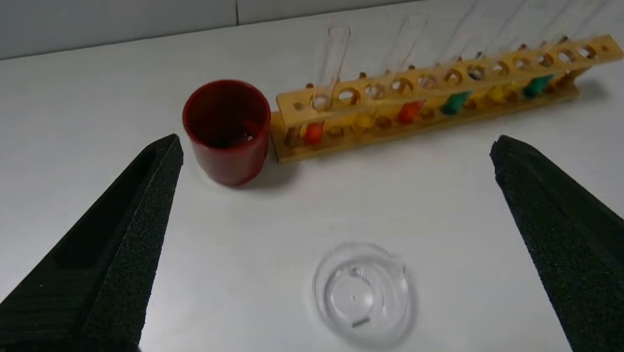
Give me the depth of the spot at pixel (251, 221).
Close to 0.429 meters.

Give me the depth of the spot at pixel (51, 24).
Close to 0.464 meters.

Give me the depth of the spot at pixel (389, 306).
Close to 0.405 meters.

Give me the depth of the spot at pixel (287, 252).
Close to 0.420 meters.

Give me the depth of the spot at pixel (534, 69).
Close to 0.449 meters.

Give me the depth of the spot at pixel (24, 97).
Close to 0.464 meters.

